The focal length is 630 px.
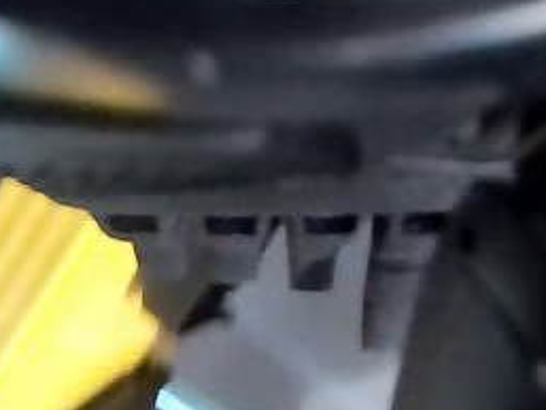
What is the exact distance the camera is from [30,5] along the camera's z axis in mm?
49

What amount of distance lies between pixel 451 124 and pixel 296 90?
13 mm

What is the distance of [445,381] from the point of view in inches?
1.99

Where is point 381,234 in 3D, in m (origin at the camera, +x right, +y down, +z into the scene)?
(0.017, 0.005, 0.101)

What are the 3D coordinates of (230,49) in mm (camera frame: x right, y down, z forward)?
(-3, -11, 49)

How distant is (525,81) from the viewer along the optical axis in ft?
0.160

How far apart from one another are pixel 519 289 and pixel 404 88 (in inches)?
0.68

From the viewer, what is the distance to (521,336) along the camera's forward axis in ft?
0.148

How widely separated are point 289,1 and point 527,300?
0.027 meters

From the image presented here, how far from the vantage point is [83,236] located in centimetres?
28.7

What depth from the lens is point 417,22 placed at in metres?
0.047

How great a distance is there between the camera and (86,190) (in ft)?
0.241

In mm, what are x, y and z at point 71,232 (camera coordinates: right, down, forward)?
(-88, 13, 283)

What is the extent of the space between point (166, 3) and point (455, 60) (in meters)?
0.021

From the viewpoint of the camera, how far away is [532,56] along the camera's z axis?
0.155 feet

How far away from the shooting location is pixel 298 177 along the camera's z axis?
0.067m
